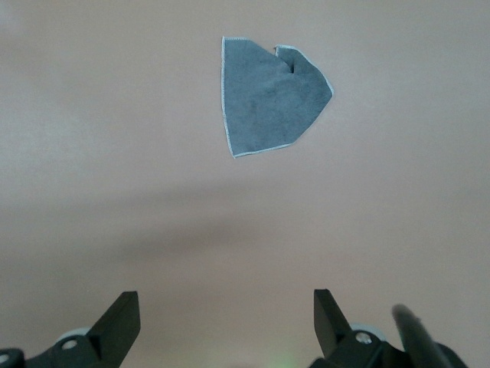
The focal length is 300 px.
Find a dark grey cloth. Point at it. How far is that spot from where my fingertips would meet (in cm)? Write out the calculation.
Where the fingertips would meet: at (227, 293), depth ≈ 16.4 cm
Dark grey cloth: at (274, 95), depth ≈ 60.4 cm
Ahead = object depth - fingertip depth = 60.4 - 16.4 = 44.0 cm
Right of the fingertips ≈ 6.7 cm
Down from the fingertips ≈ -24.3 cm
Straight-line distance = sqrt(ahead^2 + right^2 + down^2) = sqrt(44.0^2 + 6.7^2 + (-24.3)^2) = 50.7 cm
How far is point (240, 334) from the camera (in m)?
0.69
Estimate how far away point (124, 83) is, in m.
0.60
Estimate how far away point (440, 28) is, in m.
0.58
